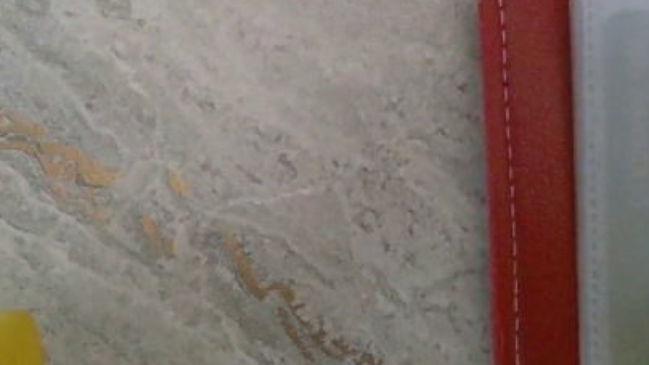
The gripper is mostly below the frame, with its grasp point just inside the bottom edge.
How far are you from the red wallet at 529,254? Measure from the fingertips.
A. 12 cm
B. 6 cm
C. 2 cm
D. 3 cm
D. 3 cm

